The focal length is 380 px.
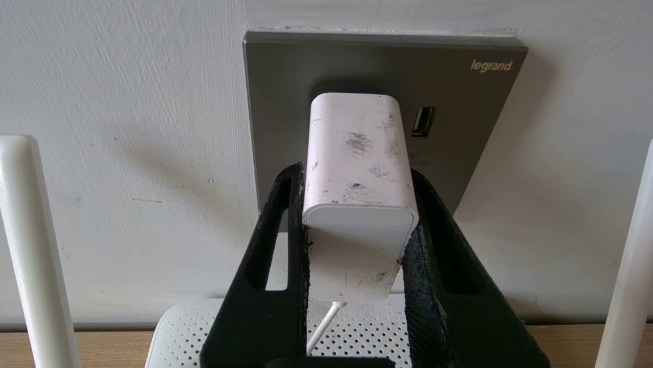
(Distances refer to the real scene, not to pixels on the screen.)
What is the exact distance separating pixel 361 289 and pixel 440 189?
0.197ft

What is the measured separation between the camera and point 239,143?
14.7 centimetres

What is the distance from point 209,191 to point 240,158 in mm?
24

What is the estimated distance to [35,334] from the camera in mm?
136

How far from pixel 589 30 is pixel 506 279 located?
146 millimetres

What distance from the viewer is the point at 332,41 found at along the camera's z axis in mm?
114

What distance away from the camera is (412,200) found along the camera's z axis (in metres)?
0.099

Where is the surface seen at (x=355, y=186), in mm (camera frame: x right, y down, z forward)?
(7, 1, 99)

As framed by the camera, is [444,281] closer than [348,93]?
Yes

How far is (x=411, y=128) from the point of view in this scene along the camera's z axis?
0.136 m

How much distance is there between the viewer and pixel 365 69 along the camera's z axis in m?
0.120

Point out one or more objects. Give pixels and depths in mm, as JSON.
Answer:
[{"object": "white adapter", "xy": [360, 155], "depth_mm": 107}, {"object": "white router", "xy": [188, 342], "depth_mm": 197}, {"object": "dark grey wall socket", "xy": [468, 113], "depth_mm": 133}]

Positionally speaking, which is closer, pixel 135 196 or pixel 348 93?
pixel 348 93

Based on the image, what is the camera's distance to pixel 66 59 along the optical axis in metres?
0.121

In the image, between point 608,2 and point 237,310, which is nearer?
point 237,310

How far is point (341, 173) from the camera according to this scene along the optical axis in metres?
0.102

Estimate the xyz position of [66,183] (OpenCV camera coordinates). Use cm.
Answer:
(-11.0, 0.0, 15.8)

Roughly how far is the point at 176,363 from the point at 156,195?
0.090m
